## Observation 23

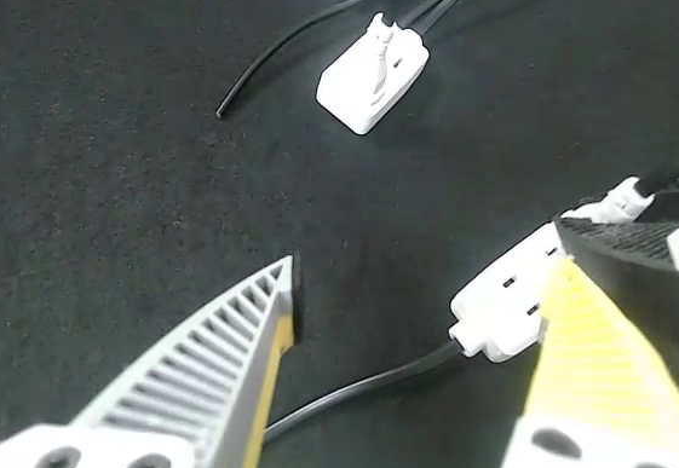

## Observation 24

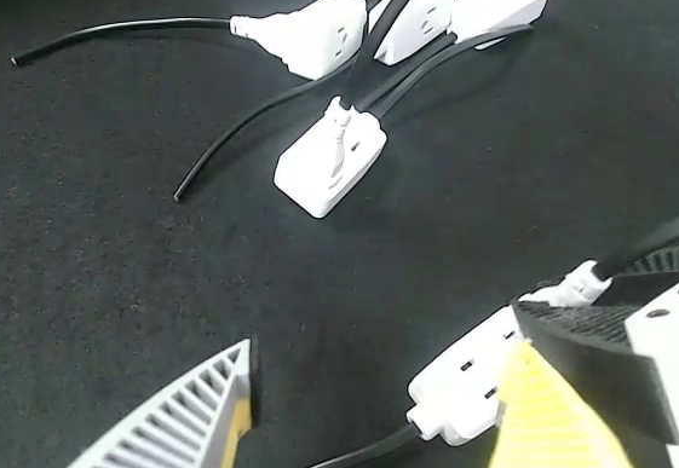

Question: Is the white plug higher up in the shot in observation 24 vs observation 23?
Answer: No

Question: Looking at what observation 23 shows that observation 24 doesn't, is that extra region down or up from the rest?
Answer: Down

